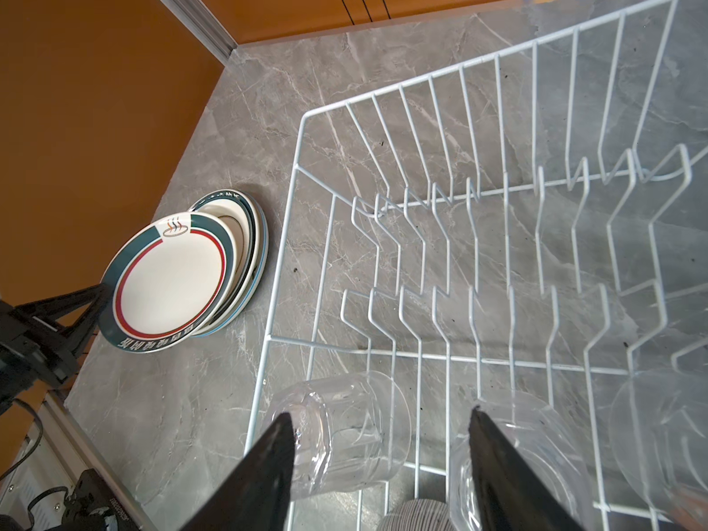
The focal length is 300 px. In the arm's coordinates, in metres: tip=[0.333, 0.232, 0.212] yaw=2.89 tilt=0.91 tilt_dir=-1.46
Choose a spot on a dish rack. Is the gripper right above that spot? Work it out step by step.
Dish rack: at (425, 211)
Going straight down, the gripper lands at: (470, 395)
Gap right in the image ≈ -0.030 m
Gap up in the image ≈ 0.179 m
Image right, in the arm's axes = (cos(yaw), sin(yaw)) = (cos(2.89), sin(2.89)) = (-0.969, 0.249)
Image up, in the arm's axes = (-sin(yaw), cos(yaw)) = (-0.249, -0.969)
Move = gap right · image right + gap up · image up = -0.030 · (-0.969, 0.249) + 0.179 · (-0.249, -0.969) = (-0.016, -0.181) m
Goal = tip + move = (0.333, 0.232) + (-0.016, -0.181) = (0.317, 0.051) m
Distance to move = √((-0.016)² + (-0.181)²) = 0.182 m
Lined up (within 0.02 m)? 0.182 ≥ 0.02, so no
